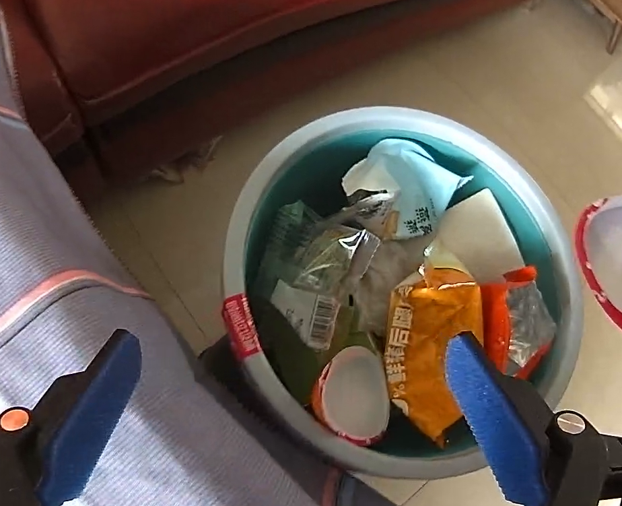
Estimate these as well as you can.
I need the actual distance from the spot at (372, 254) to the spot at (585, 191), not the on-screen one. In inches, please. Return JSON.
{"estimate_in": 36.3}
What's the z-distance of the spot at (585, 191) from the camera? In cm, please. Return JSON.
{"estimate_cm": 87.5}
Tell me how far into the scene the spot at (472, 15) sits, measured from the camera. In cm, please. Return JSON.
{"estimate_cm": 79.9}
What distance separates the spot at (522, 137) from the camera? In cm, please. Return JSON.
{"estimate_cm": 89.2}
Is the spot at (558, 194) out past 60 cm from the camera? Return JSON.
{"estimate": true}
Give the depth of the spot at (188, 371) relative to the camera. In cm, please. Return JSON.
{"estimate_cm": 16.4}
